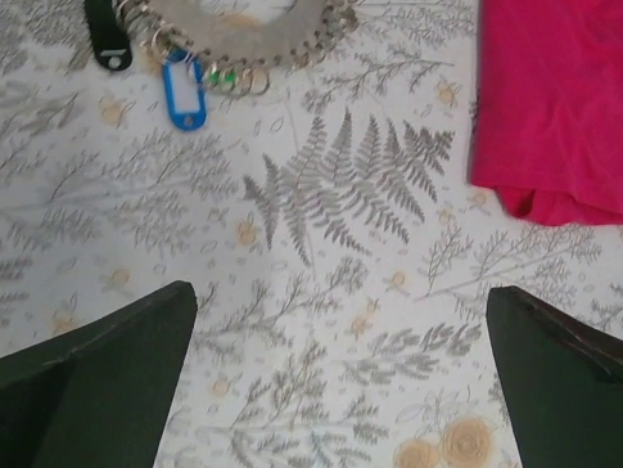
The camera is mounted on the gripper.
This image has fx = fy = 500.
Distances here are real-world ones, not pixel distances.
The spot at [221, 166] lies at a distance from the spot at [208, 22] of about 9.1 cm.
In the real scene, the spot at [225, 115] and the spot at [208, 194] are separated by 5.3 cm, point to point.
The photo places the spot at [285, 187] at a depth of 32.9 cm.
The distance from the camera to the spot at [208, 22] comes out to 31.8 cm.
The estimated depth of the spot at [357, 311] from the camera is 33.4 cm.
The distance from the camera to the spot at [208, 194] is 31.8 cm.
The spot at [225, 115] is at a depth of 32.4 cm.
